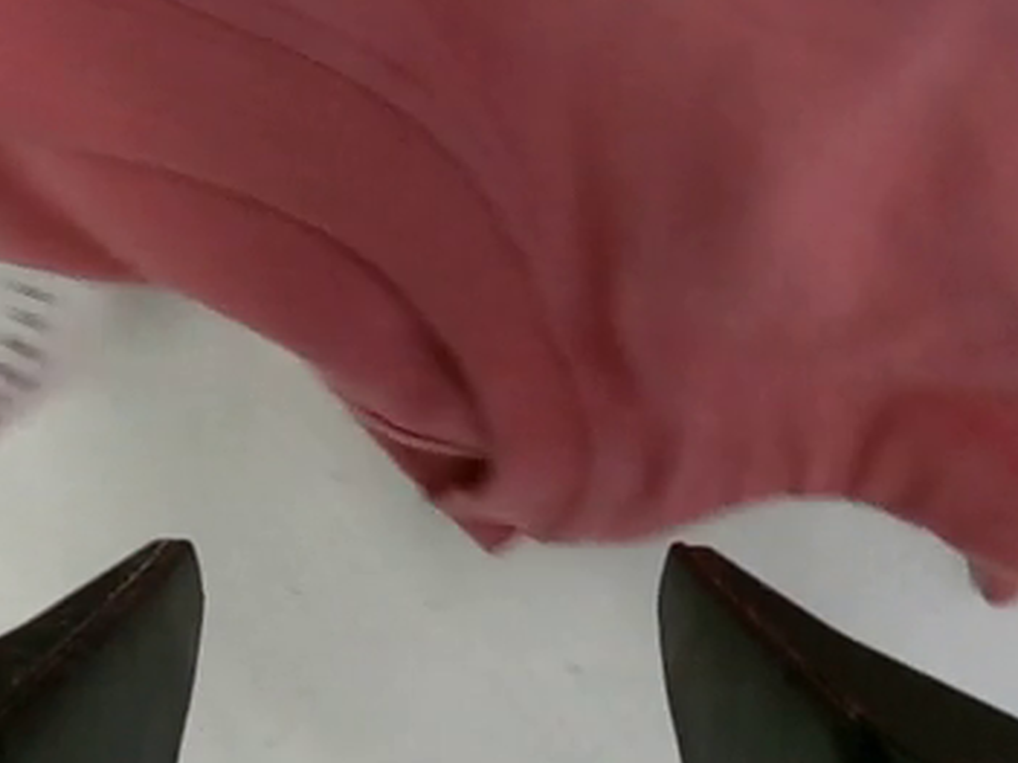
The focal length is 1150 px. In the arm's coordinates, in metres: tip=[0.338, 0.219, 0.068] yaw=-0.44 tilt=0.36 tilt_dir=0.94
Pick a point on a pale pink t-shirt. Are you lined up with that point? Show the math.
Pale pink t-shirt: at (709, 111)
Spot straight below the gripper: (409, 401)
Gap right in the picture ≈ 0.047 m
Gap up in the picture ≈ 0.044 m
Picture right, in the arm's axes = (cos(yaw), sin(yaw)) = (cos(-0.44), sin(-0.44)) = (0.905, -0.426)
Picture up, in the arm's axes = (-sin(yaw), cos(yaw)) = (0.426, 0.905)
Move = gap right · picture right + gap up · picture up = 0.047 · (0.905, -0.426) + 0.044 · (0.426, 0.905) = (0.061, 0.020) m
Target = tip + move = (0.338, 0.219) + (0.061, 0.020) = (0.399, 0.239) m
Length of the move = √(0.061² + 0.020²) = 0.064 m
Lined up (within 0.02 m)? 0.064 ≥ 0.02, so no
